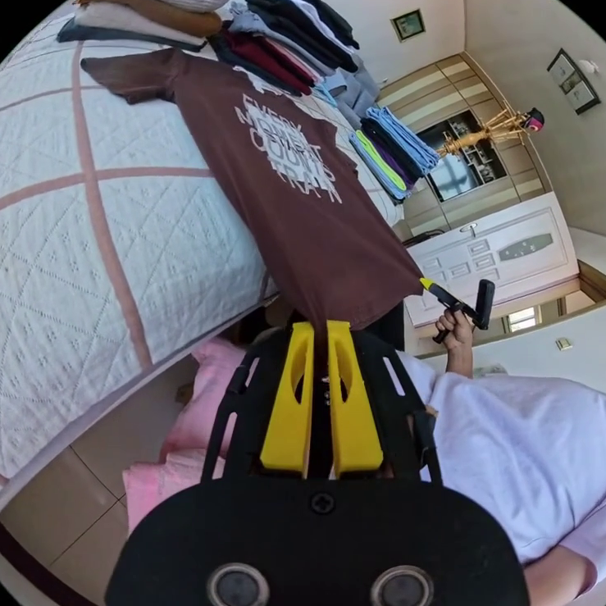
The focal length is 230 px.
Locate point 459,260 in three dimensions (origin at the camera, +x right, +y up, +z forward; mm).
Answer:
(1740, 516, 2213)

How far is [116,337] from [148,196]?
137 millimetres

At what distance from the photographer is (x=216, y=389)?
0.41 metres

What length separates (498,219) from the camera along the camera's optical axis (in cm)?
187.4

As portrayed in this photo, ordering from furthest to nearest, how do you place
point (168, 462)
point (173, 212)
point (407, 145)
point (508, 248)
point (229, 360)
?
point (508, 248) → point (407, 145) → point (229, 360) → point (168, 462) → point (173, 212)

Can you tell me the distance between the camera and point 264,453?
60mm

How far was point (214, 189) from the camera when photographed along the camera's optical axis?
0.837 ft

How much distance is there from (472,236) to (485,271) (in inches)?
16.27

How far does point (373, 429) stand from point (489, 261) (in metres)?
2.86

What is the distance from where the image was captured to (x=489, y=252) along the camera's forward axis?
2.01 m

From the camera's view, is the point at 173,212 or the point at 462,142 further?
the point at 462,142

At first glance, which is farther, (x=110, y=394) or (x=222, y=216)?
(x=222, y=216)

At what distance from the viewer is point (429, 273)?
2.40m

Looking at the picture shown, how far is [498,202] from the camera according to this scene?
9.120ft

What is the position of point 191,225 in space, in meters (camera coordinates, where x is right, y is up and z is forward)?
(-0.118, 0.084, 0.224)

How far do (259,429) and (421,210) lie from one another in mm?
4358

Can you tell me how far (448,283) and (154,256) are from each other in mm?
2803

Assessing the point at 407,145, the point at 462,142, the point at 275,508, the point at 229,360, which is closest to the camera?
the point at 275,508

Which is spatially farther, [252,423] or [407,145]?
[407,145]

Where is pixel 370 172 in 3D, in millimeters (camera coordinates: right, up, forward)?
(310, 625, 980)

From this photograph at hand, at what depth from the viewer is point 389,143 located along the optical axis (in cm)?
91.2

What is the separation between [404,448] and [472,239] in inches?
111.63

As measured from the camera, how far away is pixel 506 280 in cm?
195.5
